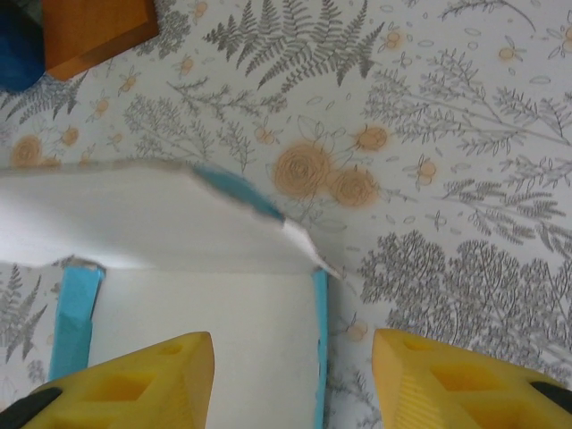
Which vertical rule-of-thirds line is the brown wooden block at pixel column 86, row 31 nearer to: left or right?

Left

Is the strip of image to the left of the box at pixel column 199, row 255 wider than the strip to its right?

No

